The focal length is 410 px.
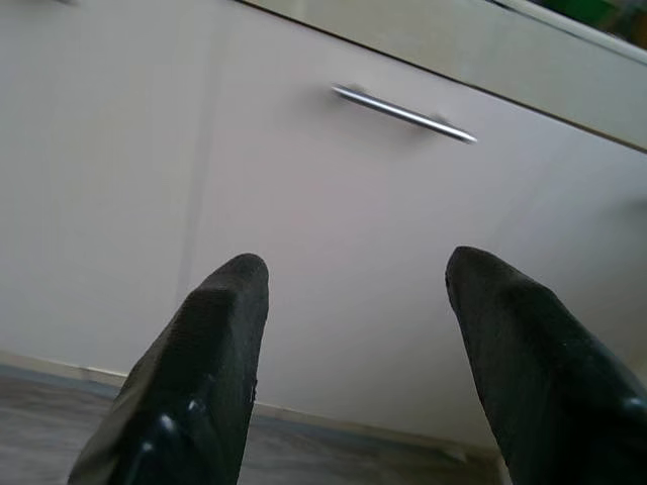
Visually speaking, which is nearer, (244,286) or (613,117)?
(244,286)

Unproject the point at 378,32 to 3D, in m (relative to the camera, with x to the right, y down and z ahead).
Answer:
(0.053, -0.195, 0.386)

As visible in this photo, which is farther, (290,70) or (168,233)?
(168,233)

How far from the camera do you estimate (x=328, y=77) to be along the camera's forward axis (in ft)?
1.369

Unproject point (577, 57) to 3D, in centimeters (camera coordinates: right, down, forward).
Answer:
(25.1, -17.9, 40.0)

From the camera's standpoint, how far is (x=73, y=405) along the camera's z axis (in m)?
0.797

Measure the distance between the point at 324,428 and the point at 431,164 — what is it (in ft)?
2.158

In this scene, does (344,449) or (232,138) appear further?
(344,449)

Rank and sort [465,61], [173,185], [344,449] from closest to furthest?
[465,61], [173,185], [344,449]

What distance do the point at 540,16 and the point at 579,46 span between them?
54 mm

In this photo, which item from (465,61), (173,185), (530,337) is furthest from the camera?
(173,185)

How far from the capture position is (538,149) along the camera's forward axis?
0.460 m

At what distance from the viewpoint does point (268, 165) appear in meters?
0.488

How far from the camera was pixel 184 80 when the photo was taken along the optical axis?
1.405 ft

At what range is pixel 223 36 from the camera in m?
0.399

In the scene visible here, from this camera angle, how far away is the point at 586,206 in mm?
506

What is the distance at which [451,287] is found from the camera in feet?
0.337

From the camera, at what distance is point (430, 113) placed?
0.434m

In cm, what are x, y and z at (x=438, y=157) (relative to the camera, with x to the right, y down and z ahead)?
(13.2, -9.3, 46.6)

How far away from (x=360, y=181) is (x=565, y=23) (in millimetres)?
252

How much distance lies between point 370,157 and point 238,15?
19.7 centimetres

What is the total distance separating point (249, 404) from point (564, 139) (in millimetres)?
492

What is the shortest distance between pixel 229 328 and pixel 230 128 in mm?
428
